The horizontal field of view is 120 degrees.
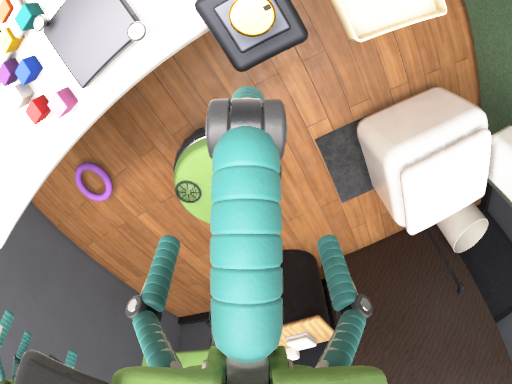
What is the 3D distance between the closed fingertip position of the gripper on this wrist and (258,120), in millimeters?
89

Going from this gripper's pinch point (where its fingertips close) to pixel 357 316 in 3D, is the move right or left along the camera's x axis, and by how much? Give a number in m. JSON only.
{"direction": "right", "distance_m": 0.054}

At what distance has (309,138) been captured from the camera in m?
1.287

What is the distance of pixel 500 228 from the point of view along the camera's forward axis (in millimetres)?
1393

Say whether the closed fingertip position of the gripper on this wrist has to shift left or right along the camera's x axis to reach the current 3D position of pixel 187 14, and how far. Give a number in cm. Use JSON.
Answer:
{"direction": "left", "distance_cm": 8.9}

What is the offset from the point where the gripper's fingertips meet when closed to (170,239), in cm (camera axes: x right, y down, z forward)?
(-4.8, 2.1, 0.8)

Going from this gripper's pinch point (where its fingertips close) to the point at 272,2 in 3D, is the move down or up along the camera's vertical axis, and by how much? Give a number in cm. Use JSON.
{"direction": "up", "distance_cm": 22.9}

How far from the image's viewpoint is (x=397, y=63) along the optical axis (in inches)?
39.78

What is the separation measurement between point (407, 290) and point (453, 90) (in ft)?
4.495

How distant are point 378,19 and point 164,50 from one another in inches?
12.33

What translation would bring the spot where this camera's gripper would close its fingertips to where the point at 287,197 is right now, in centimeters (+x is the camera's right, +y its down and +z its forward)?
(20.3, 2.7, 139.8)

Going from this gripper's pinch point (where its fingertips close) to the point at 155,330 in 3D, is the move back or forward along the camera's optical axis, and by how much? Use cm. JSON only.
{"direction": "back", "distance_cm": 4.0}

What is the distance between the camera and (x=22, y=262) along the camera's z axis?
1245mm

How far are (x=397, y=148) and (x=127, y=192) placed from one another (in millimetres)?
1571

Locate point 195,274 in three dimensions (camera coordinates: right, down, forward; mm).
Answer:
(-536, 731, 2035)

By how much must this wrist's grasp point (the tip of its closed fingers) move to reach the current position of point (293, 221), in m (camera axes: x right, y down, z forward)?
(0.262, 0.195, 1.526)

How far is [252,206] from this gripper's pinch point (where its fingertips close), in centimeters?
9.2

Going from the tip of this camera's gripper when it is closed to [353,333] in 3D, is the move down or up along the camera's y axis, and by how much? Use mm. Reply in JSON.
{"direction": "down", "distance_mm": 56}

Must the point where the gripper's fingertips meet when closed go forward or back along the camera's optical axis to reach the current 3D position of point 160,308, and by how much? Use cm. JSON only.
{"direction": "back", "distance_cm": 2.3}

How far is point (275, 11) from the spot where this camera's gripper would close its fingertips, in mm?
221
